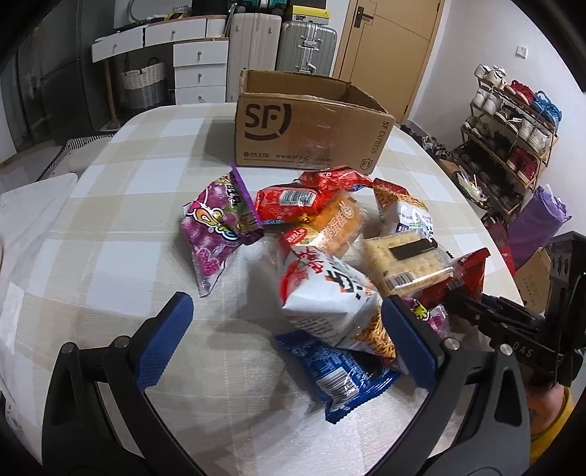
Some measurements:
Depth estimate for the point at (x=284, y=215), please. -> around 203 millimeters
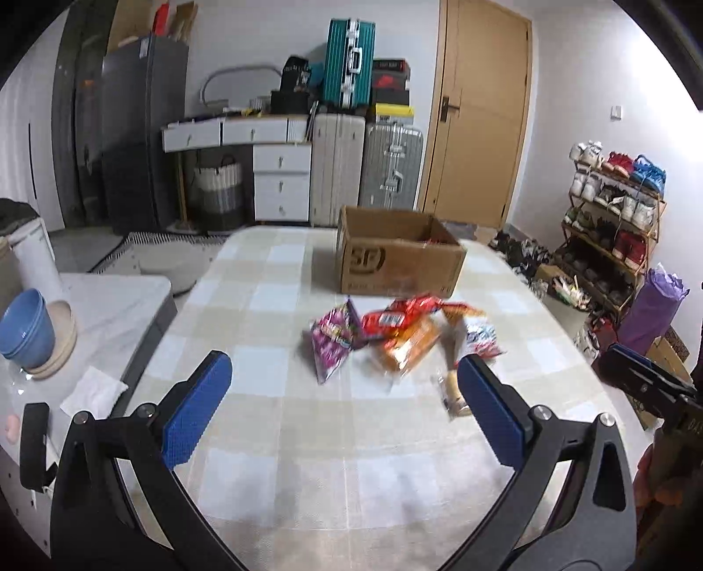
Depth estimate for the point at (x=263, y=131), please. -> around 1745 millimeters
